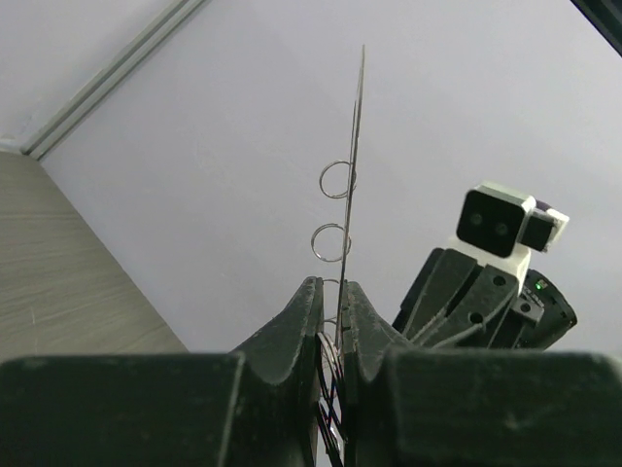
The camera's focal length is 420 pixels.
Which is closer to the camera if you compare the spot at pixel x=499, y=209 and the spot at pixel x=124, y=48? The spot at pixel x=499, y=209
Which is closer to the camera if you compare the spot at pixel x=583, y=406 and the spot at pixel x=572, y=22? The spot at pixel x=583, y=406
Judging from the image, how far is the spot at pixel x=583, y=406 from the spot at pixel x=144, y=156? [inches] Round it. 34 inches
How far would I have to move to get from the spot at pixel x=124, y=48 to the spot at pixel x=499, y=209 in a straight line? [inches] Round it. 30 inches
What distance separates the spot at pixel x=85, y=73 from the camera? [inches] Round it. 31 inches
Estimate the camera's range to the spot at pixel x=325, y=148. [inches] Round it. 30 inches
